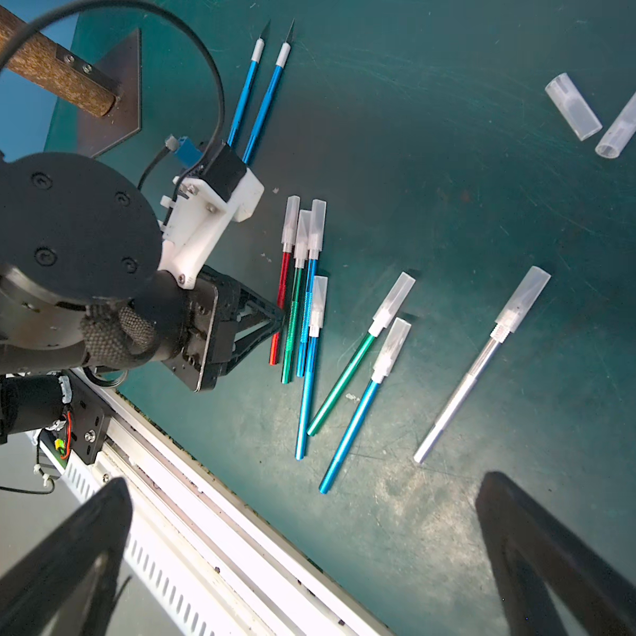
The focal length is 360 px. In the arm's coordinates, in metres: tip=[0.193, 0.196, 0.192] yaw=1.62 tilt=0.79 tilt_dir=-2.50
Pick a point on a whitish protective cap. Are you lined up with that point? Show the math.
Whitish protective cap: at (397, 294)
Where the gripper would land if lowered vertically: (428, 417)
Offset right in the image ≈ -0.016 m
Offset up in the image ≈ 0.082 m
Image right, in the arm's axes = (cos(yaw), sin(yaw)) = (cos(1.62), sin(1.62)) = (-0.049, 0.999)
Image up, in the arm's axes = (-sin(yaw), cos(yaw)) = (-0.999, -0.049)
Move = offset right · image right + offset up · image up = -0.016 · (-0.049, 0.999) + 0.082 · (-0.999, -0.049) = (-0.081, -0.020) m
Target = tip + move = (0.193, 0.196) + (-0.081, -0.020) = (0.112, 0.176) m
Distance to move = √((-0.081)² + (-0.020)²) = 0.083 m
Lined up (within 0.02 m)? 0.083 ≥ 0.02, so no
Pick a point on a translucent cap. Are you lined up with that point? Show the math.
Translucent cap: at (319, 285)
Where the gripper would land if lowered vertically: (428, 417)
Offset right in the image ≈ -0.079 m
Offset up in the image ≈ 0.095 m
Image right, in the arm's axes = (cos(yaw), sin(yaw)) = (cos(1.62), sin(1.62)) = (-0.049, 0.999)
Image up, in the arm's axes = (-sin(yaw), cos(yaw)) = (-0.999, -0.049)
Move = offset right · image right + offset up · image up = -0.079 · (-0.049, 0.999) + 0.095 · (-0.999, -0.049) = (-0.091, -0.084) m
Target = tip + move = (0.193, 0.196) + (-0.091, -0.084) = (0.102, 0.112) m
Distance to move = √((-0.091)² + (-0.084)²) = 0.124 m
Lined up (within 0.02 m)? 0.124 ≥ 0.02, so no
